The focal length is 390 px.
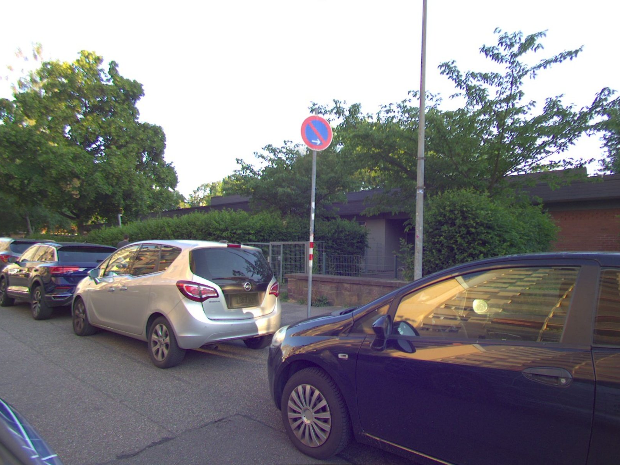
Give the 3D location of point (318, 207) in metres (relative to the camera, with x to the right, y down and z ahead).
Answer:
(0.36, -1.02, 16.44)

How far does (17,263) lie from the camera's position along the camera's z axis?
9205 mm

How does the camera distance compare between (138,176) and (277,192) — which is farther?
(138,176)

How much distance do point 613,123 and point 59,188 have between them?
25823 mm

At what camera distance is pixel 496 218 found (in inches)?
287

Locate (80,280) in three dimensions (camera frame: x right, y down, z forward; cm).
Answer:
(-394, 81, 680)

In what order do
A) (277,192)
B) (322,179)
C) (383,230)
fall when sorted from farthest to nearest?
1. (383,230)
2. (322,179)
3. (277,192)

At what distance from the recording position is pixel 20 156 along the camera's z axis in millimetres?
21968

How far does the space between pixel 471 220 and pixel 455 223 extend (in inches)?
11.8

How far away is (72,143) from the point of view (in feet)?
78.7

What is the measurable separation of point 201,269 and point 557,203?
15.2 meters

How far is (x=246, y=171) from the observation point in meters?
17.2

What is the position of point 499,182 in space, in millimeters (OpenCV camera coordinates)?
(4967, -1273, 9947)

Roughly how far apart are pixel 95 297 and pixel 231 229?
663 centimetres

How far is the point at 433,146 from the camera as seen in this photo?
8.78m

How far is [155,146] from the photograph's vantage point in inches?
929

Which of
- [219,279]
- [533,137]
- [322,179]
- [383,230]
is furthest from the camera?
[383,230]

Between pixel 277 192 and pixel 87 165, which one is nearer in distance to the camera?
pixel 277 192

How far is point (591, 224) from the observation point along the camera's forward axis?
1416 centimetres

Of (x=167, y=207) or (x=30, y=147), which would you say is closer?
(x=30, y=147)

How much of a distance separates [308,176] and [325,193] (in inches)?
59.9

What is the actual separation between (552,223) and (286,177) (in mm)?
9158

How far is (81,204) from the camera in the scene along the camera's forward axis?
22029 millimetres
